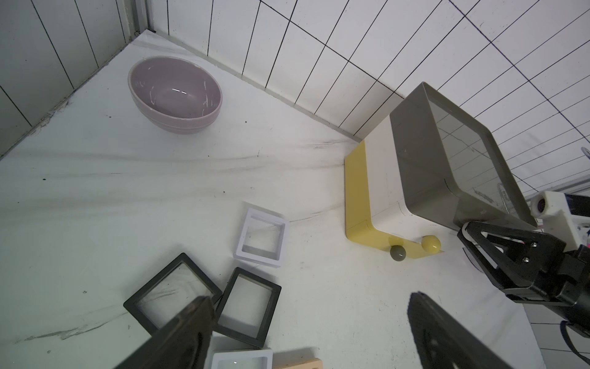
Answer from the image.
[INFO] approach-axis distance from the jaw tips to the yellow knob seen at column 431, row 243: 199 millimetres
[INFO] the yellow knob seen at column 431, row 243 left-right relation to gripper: Right
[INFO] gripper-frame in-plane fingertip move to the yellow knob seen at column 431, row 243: 207 millimetres right, then 144 millimetres down
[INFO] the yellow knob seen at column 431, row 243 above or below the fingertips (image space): Above
